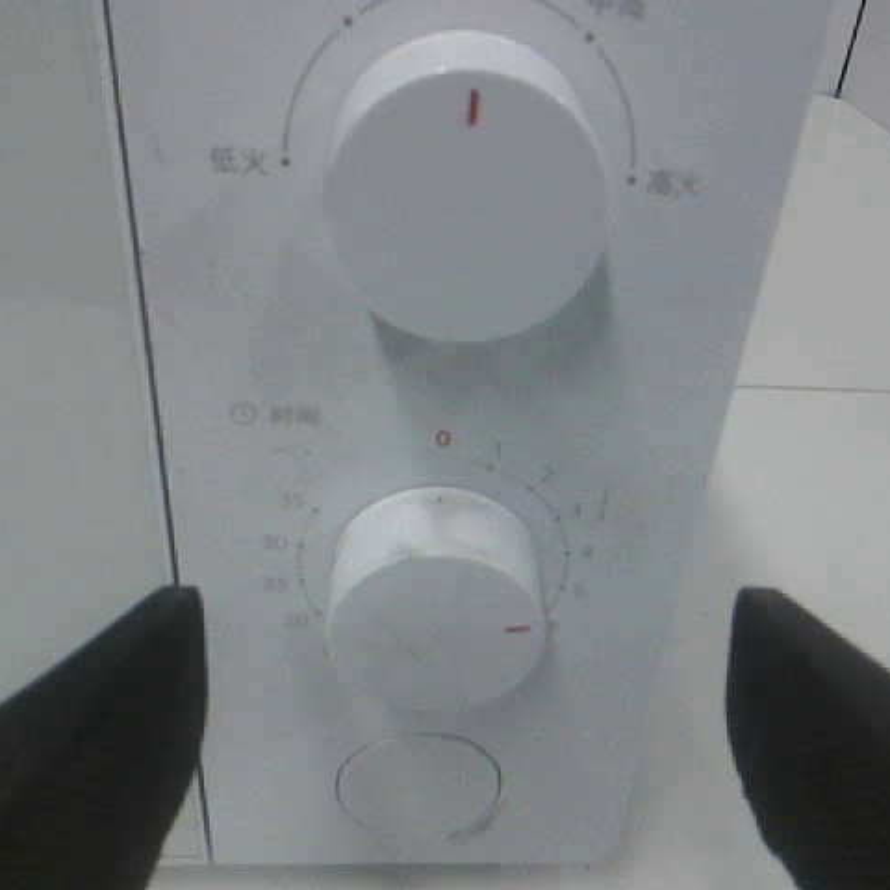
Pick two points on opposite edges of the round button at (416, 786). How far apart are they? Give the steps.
Physical size ≈ 3.5 cm
Edge pixels: (338, 778), (499, 796)
Apparent size = √((499 - 338)² + (796 - 778)²) = 162 px
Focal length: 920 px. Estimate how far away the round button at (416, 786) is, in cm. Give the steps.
Distance = focal length · physical size / apparent size = 920 · 3.5 / 162 = 19.9 cm
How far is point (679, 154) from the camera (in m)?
0.130
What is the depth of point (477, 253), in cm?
11.9
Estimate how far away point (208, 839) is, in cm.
20.8
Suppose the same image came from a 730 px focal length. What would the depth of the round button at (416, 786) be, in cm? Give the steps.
Distance = focal length · physical size / apparent size = 730 · 3.5 / 162 = 15.8 cm
